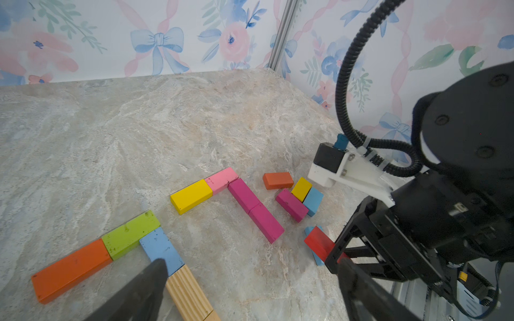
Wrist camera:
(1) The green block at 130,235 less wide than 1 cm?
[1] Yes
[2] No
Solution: [2]
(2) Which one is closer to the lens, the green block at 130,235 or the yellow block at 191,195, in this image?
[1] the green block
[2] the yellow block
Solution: [1]
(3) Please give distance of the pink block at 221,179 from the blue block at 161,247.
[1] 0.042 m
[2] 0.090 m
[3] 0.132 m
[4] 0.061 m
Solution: [3]
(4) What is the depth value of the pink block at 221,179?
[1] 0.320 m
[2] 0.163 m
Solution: [1]
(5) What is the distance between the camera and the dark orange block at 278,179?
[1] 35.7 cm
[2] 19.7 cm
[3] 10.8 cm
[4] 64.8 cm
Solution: [1]
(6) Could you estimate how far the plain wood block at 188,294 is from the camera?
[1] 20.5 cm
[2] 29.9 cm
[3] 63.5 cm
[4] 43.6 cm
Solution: [1]
